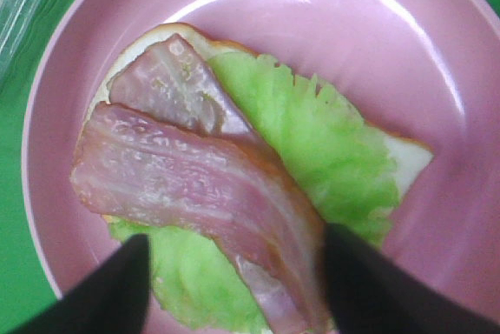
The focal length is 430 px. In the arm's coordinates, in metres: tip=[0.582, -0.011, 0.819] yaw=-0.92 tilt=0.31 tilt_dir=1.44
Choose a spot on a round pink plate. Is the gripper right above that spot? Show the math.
Round pink plate: pixel (391, 28)
Going straight down, the gripper lands at: (253, 212)
Error right in the image ≈ 0.050 m
Error up in the image ≈ 0.071 m
Image right, in the arm's axes = (cos(yaw), sin(yaw)) = (cos(-0.92), sin(-0.92)) = (0.606, -0.796)
Image up, in the arm's axes = (-sin(yaw), cos(yaw)) = (0.796, 0.606)
Move = error right × image right + error up × image up = 0.050 × (0.606, -0.796) + 0.071 × (0.796, 0.606) = (0.087, 0.003) m
New position = tip + move = (0.582, -0.011) + (0.087, 0.003) = (0.669, -0.008) m
Length of the move = √(0.087² + 0.003²) = 0.087 m
Lined up (within 0.02 m)? 0.087 ≥ 0.02, so no
